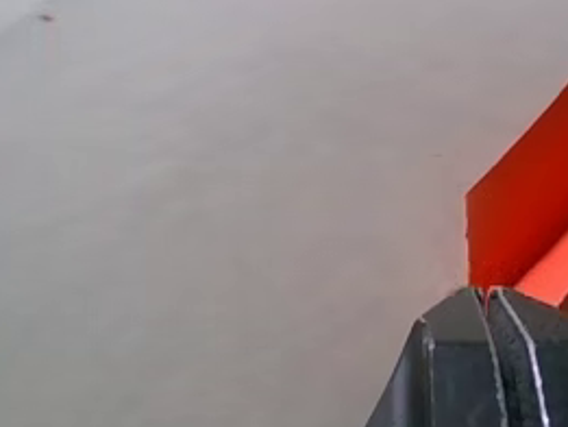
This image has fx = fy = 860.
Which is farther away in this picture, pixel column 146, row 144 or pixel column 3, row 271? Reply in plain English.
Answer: I'd go with pixel column 146, row 144.
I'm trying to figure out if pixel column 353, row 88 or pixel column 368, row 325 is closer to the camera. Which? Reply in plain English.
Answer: I'd say pixel column 368, row 325.
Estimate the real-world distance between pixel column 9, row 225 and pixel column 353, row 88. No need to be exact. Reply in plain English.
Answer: My estimate is 104 millimeters.
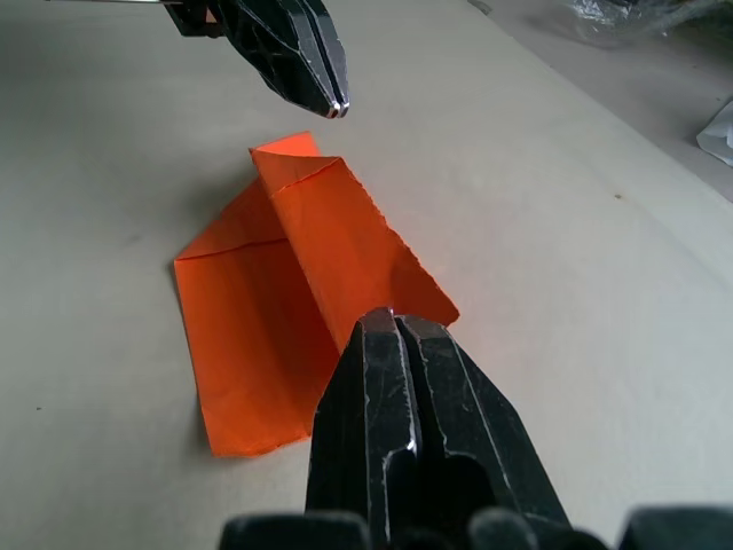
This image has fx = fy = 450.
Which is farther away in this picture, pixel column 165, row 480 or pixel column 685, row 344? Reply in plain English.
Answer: I'd go with pixel column 685, row 344.
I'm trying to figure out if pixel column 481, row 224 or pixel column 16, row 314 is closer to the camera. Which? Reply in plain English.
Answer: I'd say pixel column 16, row 314.
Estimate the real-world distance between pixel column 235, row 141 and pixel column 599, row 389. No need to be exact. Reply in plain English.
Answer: My estimate is 178 millimeters.
